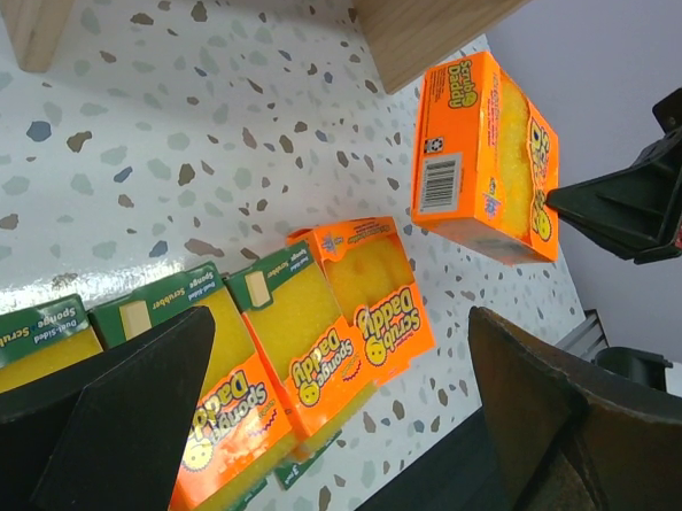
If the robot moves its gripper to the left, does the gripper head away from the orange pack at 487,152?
yep

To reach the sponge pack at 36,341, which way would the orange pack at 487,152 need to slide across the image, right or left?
left

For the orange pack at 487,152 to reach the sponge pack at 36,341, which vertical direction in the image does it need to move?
down

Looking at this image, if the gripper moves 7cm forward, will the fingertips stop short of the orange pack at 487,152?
yep

